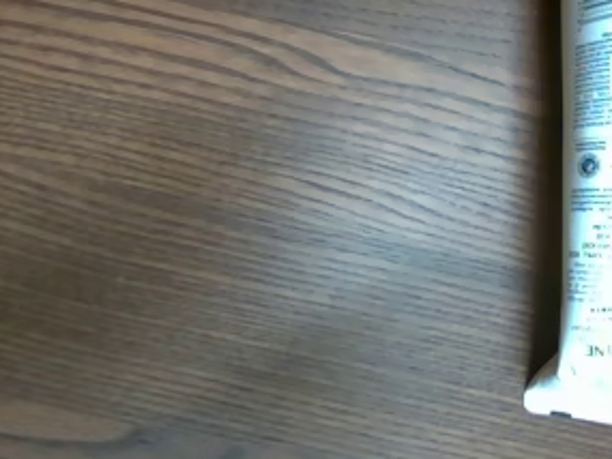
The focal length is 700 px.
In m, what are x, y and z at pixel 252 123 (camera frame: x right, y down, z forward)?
(-0.021, -0.040, 0.271)

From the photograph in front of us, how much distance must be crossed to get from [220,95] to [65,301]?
3.93 inches

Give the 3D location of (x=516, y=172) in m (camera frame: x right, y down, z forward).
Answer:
(0.082, -0.022, 0.275)

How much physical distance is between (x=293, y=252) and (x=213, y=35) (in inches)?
3.45

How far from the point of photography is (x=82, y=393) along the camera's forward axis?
0.27 m

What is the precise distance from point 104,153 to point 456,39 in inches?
5.58

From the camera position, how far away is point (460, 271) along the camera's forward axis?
274mm

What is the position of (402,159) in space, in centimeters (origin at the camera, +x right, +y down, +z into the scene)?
(3.7, -2.6, 27.3)

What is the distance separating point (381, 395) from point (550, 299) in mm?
77

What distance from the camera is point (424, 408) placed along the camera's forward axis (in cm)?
27.4

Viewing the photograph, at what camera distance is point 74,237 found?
26.9cm

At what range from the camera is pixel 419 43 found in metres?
0.27

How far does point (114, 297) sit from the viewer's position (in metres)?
0.27

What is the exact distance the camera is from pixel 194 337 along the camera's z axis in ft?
0.89

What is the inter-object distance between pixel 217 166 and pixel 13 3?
98 millimetres

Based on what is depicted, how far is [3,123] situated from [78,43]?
4.2 cm

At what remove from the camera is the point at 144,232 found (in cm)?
27.0

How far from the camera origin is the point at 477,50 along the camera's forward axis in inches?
10.78
